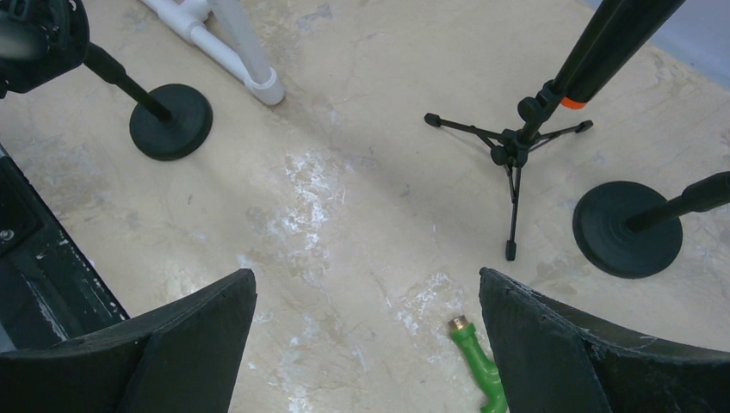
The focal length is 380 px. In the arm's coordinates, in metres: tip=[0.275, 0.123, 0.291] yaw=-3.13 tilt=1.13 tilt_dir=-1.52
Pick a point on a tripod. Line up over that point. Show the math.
Tripod: at (627, 21)
Where the gripper would land: (389, 313)
Gap right in the image ≈ 0.177 m
Gap up in the image ≈ 0.187 m
Image right, in the arm's axes = (cos(yaw), sin(yaw)) = (cos(-3.13), sin(-3.13)) = (-1.000, -0.012)
Image up, in the arm's axes = (-sin(yaw), cos(yaw)) = (0.012, -1.000)
Move = gap right * image right + gap up * image up = 0.177 * (-1.000, -0.012) + 0.187 * (0.012, -1.000) = (-0.175, -0.189) m
New position = tip + move = (0.275, 0.123) + (-0.175, -0.189) = (0.100, -0.066) m
Length of the move = sqrt((-0.175)^2 + (-0.189)^2) = 0.258 m
Already lined up (within 0.02 m)? 0.258 >= 0.02, so no
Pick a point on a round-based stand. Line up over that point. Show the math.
Round-based stand: at (632, 254)
Where the gripper would land: (389, 313)
Gap right in the image ≈ 0.261 m
Gap up in the image ≈ 0.057 m
Image right, in the arm's axes = (cos(yaw), sin(yaw)) = (cos(-3.13), sin(-3.13)) = (-1.000, -0.012)
Image up, in the arm's axes = (-sin(yaw), cos(yaw)) = (0.012, -1.000)
Move = gap right * image right + gap up * image up = 0.261 * (-1.000, -0.012) + 0.057 * (0.012, -1.000) = (-0.260, -0.060) m
New position = tip + move = (0.275, 0.123) + (-0.260, -0.060) = (0.015, 0.063) m
Length of the move = sqrt((-0.260)^2 + (-0.060)^2) = 0.267 m
Already lined up (within 0.02 m)? 0.267 >= 0.02, so no
